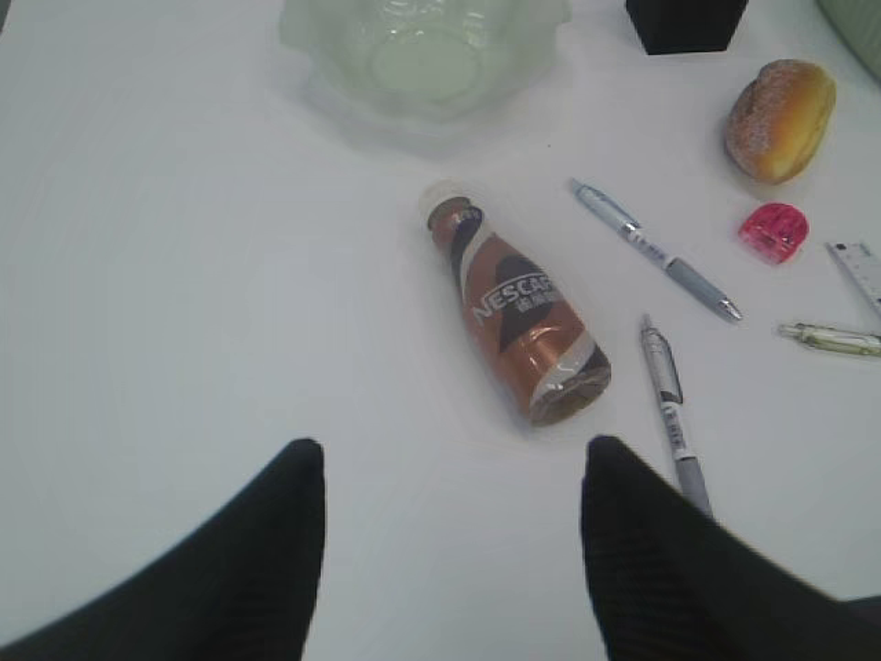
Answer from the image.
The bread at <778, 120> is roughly 0.063 m across.
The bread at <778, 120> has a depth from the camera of 0.465 m.
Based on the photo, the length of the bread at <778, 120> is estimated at 0.089 m.
